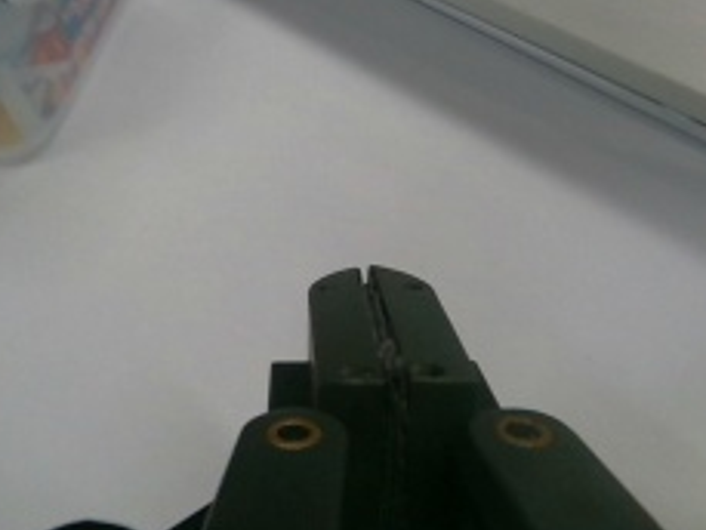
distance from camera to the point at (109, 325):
19 cm.
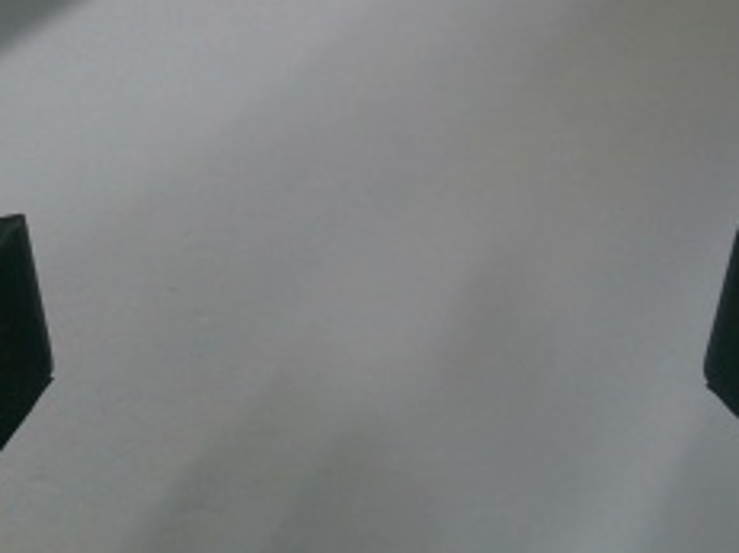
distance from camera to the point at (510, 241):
16 cm.
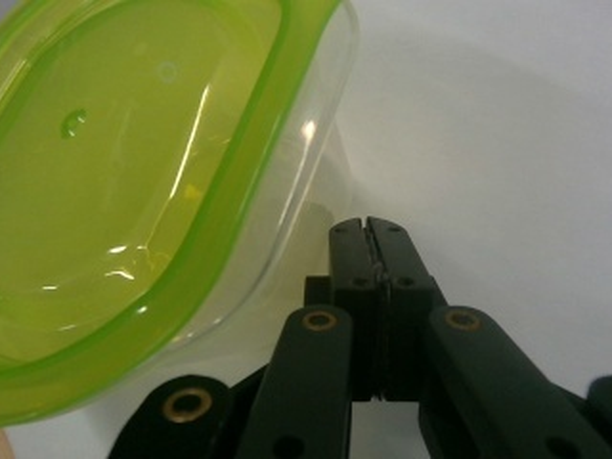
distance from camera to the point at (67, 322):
15 cm.
